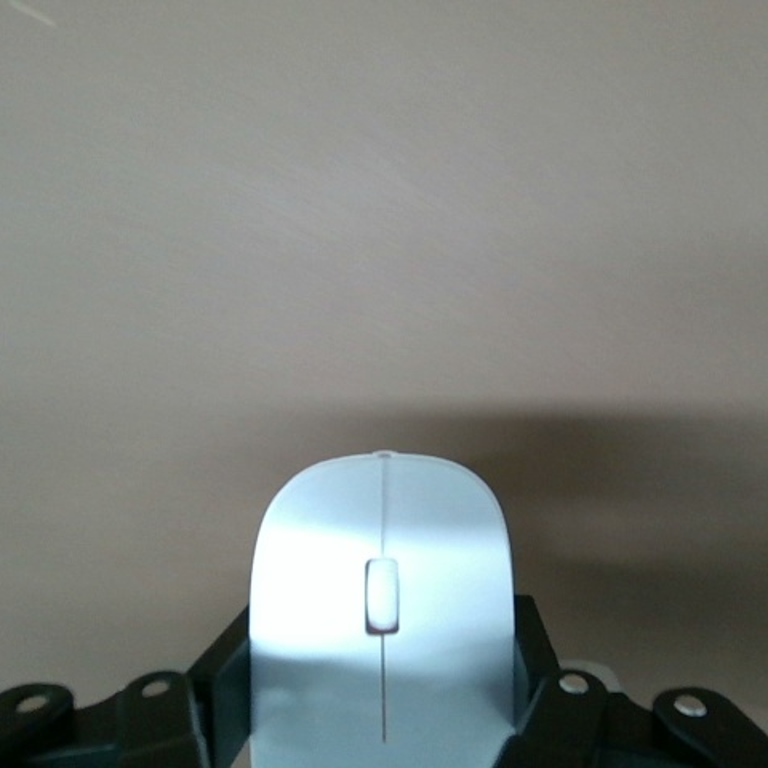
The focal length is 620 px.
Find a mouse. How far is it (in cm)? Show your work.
Position in the image: (383, 568)
Opposite edges: (250, 609), (512, 609)
Apparent span = 512 - 250 = 262 px
True span: about 5.6 cm
Distance from the camera = focal length * true span / apparent span = 620 * 5.6 / 262 = 13.3 cm
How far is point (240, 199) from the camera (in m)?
0.212
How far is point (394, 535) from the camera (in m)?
0.132
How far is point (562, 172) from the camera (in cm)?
20.7
